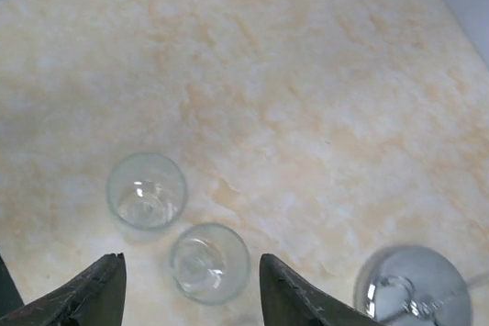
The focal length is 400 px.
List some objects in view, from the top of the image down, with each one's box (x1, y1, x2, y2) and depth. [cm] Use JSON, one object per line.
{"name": "clear drinking glass", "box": [106, 152, 187, 232], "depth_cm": 44.5}
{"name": "clear drinking glass", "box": [169, 223, 250, 305], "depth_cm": 44.2}

